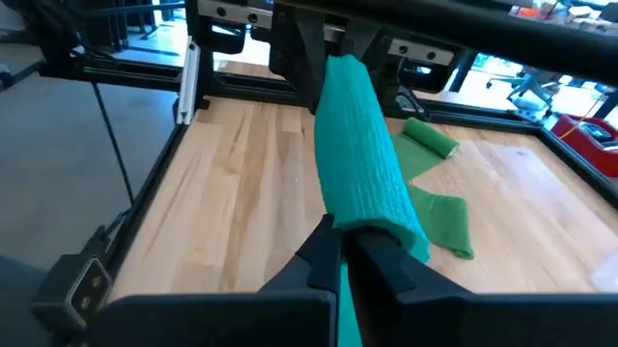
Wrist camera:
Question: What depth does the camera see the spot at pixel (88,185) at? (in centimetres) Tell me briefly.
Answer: The distance between the lens and the spot at pixel (88,185) is 134.2 centimetres.

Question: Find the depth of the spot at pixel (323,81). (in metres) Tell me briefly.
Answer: Looking through the camera, the spot at pixel (323,81) is about 0.142 metres away.

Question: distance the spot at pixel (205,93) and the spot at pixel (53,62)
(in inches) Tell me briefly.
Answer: Going straight from the spot at pixel (205,93) to the spot at pixel (53,62) covers 10.2 inches.

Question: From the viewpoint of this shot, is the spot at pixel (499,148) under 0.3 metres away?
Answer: No

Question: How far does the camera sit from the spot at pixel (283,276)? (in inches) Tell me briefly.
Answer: The spot at pixel (283,276) sits 2.6 inches from the camera.

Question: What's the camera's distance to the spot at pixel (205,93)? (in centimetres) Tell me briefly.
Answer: From where the picture was taken, the spot at pixel (205,93) is about 58.3 centimetres away.

